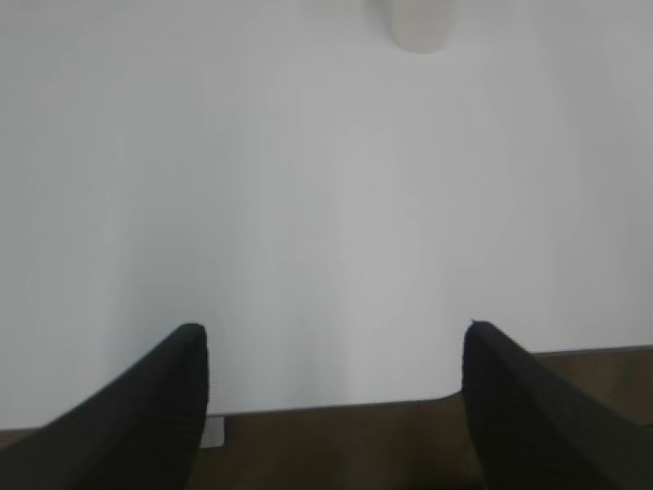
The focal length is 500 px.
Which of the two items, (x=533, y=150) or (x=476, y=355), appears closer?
(x=476, y=355)

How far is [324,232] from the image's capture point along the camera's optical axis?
1.221 feet

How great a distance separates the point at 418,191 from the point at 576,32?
8.88 inches

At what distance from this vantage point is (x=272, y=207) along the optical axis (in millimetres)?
379

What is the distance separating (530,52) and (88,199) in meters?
0.388

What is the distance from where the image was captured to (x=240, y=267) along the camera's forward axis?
359 millimetres

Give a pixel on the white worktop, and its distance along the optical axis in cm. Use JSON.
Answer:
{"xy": [305, 225], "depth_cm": 37.4}

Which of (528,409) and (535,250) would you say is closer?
(528,409)

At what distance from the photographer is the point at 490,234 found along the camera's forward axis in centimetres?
37.4

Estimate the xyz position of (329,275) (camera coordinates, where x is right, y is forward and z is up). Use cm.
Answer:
(0.2, 35.9, -3.3)

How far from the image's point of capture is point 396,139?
1.337ft

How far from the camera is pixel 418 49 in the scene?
44.1cm

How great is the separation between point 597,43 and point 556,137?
0.376 ft

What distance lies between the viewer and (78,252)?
0.362m

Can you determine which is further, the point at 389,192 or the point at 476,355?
the point at 389,192

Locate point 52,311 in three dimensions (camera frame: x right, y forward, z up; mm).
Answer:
(-186, 344, -57)

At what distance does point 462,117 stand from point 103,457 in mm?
395

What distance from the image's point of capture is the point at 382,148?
15.89 inches
